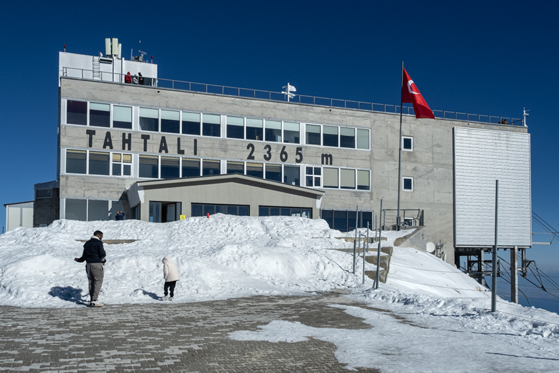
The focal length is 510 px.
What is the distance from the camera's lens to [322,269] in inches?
742

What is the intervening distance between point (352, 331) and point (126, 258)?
30.0 feet

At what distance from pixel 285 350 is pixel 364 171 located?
32.2m

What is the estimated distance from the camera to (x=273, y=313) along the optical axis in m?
11.9

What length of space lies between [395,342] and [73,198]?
27666 mm

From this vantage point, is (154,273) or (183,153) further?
(183,153)

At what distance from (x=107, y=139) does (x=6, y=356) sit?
2735cm

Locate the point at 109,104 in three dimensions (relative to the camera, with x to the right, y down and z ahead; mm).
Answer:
(-11221, -5441, 33562)

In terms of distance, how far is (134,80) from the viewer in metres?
37.8

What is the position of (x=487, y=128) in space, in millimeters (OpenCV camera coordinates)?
(17879, -4983, 43688)

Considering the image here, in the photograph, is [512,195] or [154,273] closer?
[154,273]

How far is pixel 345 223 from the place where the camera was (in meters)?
38.7

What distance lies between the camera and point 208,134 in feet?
117

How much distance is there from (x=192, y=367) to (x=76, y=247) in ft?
47.2

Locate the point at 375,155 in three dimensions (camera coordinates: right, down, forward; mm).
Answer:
(7541, -2454, 39906)

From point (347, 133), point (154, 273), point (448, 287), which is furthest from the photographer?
point (347, 133)

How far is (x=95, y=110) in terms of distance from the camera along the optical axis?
3322 centimetres

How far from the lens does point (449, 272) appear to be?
25.4m

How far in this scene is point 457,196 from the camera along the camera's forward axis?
4219cm

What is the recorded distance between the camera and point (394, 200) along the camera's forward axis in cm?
4025

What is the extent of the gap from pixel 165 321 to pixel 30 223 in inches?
1155

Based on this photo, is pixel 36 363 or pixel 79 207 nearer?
pixel 36 363

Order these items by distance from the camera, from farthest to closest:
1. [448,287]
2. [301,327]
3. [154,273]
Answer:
1. [448,287]
2. [154,273]
3. [301,327]
